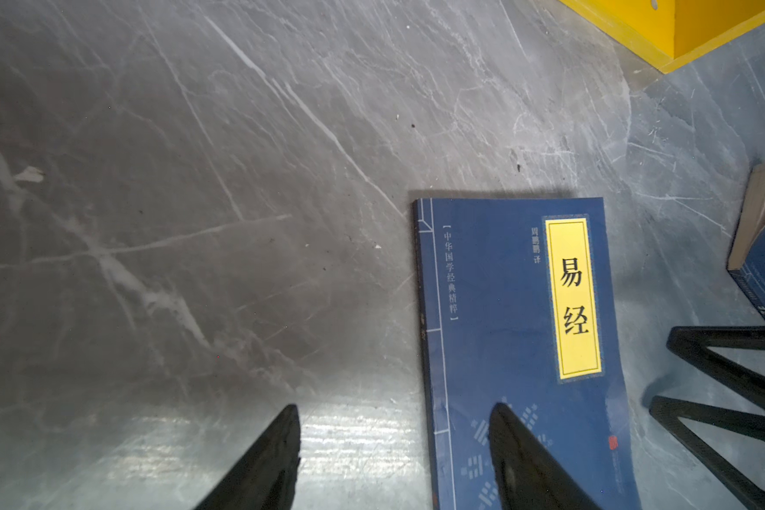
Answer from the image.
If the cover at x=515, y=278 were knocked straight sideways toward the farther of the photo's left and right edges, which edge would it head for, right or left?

Left

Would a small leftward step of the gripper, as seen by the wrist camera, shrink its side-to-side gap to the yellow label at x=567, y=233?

No

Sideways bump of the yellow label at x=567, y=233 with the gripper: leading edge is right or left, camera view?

Right

